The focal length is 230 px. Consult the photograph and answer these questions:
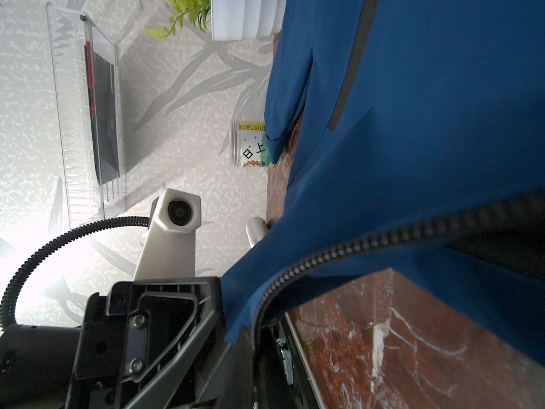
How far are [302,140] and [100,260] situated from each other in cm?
58.7

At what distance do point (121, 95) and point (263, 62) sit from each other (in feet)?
1.05

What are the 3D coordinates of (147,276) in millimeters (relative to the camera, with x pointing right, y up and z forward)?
(-84, -45, 147)

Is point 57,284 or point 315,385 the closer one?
point 315,385

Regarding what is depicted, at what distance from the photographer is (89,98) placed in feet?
1.22

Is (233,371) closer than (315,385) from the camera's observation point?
Yes

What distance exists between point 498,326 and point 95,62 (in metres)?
0.55

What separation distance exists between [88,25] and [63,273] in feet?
1.71

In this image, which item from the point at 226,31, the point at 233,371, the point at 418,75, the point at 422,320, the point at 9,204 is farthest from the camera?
the point at 9,204

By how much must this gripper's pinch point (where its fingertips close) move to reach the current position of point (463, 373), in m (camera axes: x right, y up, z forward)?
(0.089, -0.015, 0.010)

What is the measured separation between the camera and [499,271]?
89mm

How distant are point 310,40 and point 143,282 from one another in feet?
0.78

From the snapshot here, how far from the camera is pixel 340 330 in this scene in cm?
20.3

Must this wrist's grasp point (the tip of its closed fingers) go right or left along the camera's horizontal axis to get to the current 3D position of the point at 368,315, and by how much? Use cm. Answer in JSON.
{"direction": "right", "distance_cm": 7.5}

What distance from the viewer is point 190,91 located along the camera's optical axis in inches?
19.85

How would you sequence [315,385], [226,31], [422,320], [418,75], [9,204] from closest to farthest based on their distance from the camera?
[418,75] → [422,320] → [315,385] → [226,31] → [9,204]

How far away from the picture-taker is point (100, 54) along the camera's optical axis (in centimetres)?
39.3

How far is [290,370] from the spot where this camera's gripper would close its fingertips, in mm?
251

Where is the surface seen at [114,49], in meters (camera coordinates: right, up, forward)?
(-0.326, 0.299, 0.450)

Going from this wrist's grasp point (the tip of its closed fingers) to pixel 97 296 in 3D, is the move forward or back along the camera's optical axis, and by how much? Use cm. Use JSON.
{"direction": "forward", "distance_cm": 4.2}

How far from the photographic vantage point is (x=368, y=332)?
16.5 centimetres

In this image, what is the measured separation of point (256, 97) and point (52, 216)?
0.55 metres

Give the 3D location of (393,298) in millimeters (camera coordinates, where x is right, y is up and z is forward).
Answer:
(71, -52, 143)

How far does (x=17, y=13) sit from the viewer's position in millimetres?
408

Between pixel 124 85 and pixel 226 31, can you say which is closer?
pixel 226 31

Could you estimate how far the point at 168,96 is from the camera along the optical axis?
1.631ft

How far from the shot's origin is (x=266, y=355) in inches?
2.92
